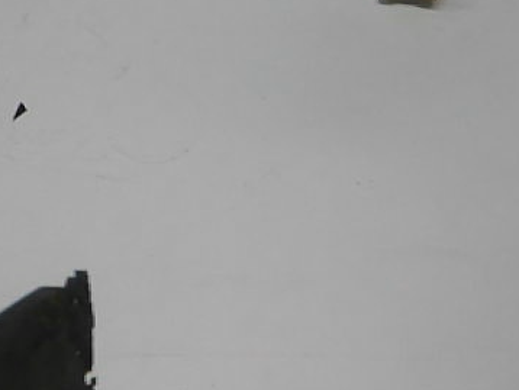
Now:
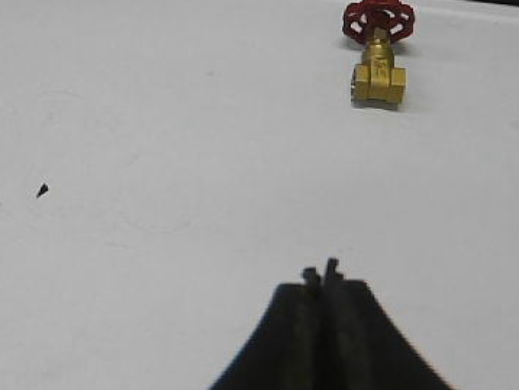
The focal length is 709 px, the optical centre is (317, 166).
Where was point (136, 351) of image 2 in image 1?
[130, 304]
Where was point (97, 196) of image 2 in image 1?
[82, 118]
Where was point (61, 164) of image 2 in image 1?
[39, 78]
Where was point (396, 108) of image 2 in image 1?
[430, 4]
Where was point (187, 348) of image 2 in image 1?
[187, 300]
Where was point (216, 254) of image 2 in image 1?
[219, 188]
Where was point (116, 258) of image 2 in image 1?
[106, 194]
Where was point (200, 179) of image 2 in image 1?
[200, 96]
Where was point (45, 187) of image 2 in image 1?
[23, 107]
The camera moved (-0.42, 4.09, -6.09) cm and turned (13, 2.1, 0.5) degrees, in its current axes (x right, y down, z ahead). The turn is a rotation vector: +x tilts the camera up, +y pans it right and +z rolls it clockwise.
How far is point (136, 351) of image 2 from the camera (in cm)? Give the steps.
Match in image 1: (130, 304)
Lens distortion: small
With the camera's turn undone = (130, 304) rotated by (-13, -2.1, -0.5) degrees = (89, 486)
Shift in y = 486 - 351 = 135 px
Pixels from centre = 486 - 166 = 320 px
Depth = (focal length * move down - pixels from centre * move ahead) / shift = (709 * 4.09 - 320 * (-6.09)) / 135 = (2899.81 - (-1948.8)) / 135 = 4848.61 / 135 = 35.9 cm
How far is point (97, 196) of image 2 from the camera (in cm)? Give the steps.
Match in image 1: (82, 118)
Lens distortion: small
With the camera's turn undone = (82, 118) rotated by (-13, -2.1, -0.5) degrees = (50, 283)
Shift in y = 283 - 196 = 87 px
Pixels from centre = 283 - 166 = 117 px
Depth = (focal length * move down - pixels from centre * move ahead) / shift = (709 * 4.09 - 117 * (-6.09)) / 87 = (2899.81 - (-712.53)) / 87 = 3612.34 / 87 = 41.5 cm
